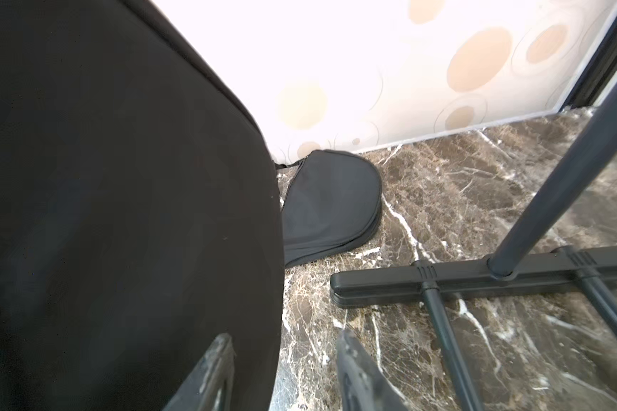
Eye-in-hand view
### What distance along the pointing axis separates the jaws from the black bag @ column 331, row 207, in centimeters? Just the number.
30.2

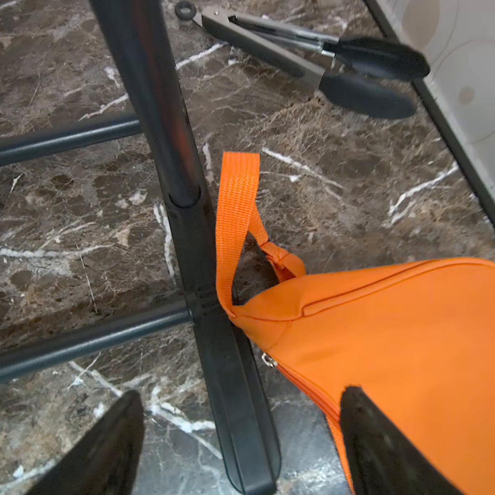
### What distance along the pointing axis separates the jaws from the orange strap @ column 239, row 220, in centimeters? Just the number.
10.7

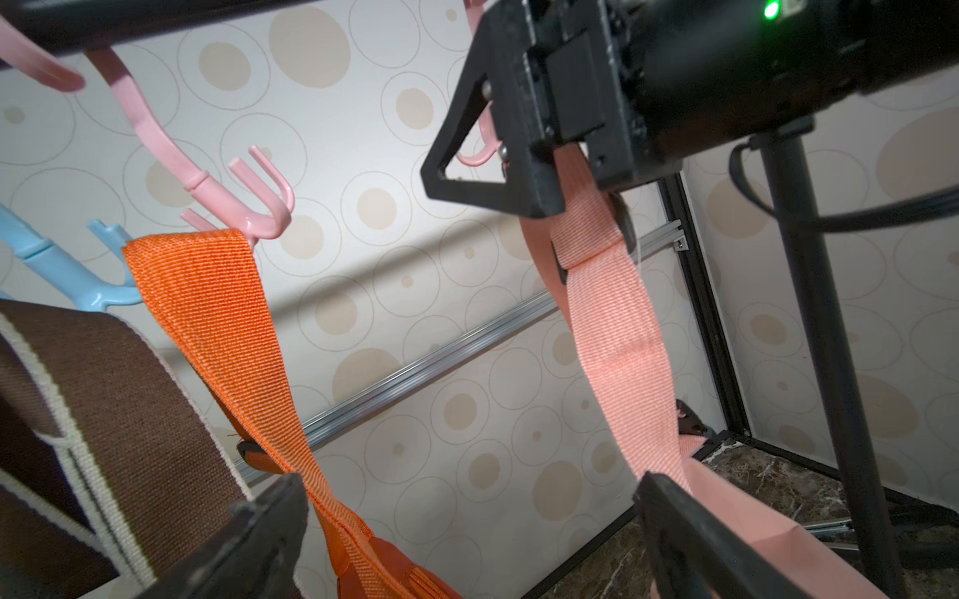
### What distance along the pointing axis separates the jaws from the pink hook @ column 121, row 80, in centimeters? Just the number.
9.8

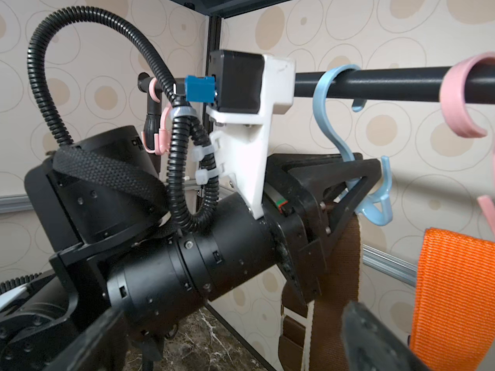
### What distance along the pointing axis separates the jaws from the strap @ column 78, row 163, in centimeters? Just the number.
6.2

